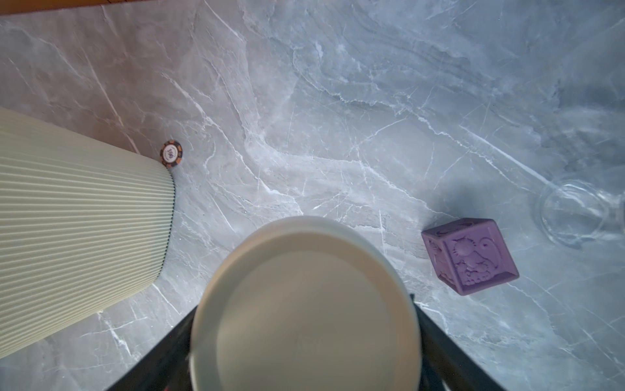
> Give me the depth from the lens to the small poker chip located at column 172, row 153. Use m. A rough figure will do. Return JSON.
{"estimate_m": 0.35}
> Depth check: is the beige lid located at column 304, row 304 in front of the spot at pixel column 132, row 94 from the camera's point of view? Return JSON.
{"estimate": true}
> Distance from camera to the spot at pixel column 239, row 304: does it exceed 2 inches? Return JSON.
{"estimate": true}
